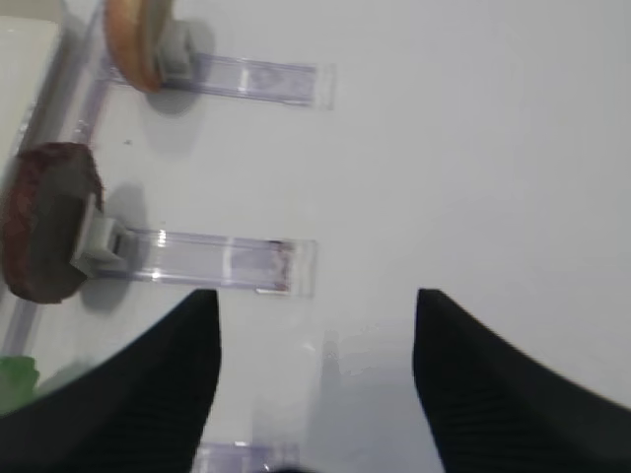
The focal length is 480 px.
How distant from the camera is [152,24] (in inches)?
11.50

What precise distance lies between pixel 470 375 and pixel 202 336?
0.06 metres

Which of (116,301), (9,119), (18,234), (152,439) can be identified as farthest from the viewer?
(9,119)

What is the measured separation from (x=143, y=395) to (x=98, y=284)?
0.838ft

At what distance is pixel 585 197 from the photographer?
1.157 ft

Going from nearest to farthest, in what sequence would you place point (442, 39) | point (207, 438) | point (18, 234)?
point (18, 234)
point (207, 438)
point (442, 39)

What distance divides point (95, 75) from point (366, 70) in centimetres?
20.1

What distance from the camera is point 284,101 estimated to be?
361 millimetres

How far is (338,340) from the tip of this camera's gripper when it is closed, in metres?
0.19

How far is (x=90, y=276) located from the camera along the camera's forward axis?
29.4cm

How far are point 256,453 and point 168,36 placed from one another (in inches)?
10.43

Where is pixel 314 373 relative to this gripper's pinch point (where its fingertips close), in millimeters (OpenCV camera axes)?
(-2, 69, 173)

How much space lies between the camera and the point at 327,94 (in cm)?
36.7

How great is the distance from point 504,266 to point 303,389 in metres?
0.16

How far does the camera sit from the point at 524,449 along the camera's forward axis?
6.4 cm

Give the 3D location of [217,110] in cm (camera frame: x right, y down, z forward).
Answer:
(-7.4, -8.1, 35.3)

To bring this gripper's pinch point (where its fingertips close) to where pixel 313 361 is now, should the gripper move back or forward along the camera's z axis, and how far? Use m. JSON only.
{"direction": "forward", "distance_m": 0.176}

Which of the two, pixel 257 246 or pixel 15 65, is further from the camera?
pixel 15 65

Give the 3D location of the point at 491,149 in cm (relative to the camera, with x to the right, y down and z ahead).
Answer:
(12.9, -5.4, 36.1)

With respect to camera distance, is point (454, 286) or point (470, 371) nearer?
point (470, 371)

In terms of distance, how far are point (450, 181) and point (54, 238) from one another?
254mm

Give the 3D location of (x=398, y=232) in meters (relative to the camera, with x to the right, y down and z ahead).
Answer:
(0.056, 0.008, 0.333)

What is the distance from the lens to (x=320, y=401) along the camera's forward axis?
0.953ft

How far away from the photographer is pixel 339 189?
0.34 m

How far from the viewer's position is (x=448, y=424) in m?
0.10

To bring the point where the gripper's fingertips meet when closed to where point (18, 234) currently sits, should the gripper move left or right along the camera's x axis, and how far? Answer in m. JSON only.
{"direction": "left", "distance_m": 0.135}
